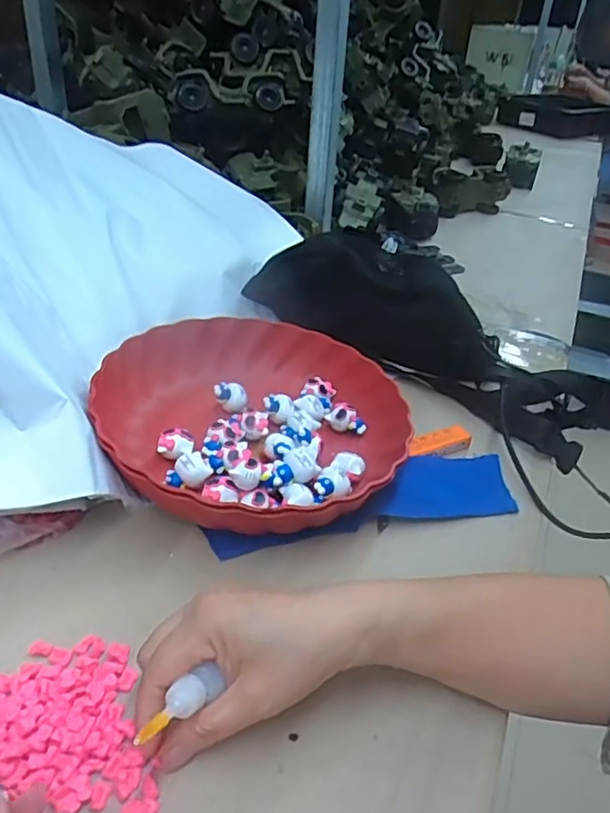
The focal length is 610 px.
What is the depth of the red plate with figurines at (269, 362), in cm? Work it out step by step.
Edge pixels: (88, 399), (409, 448)
Real span ≈ 26.4 cm
Span in the image = √((409 − 88)² + (448 − 399)²) = 325 px
Distance from the camera = focal length × real span / span in the image = 610 × 26.4 / 325 = 49.6 cm
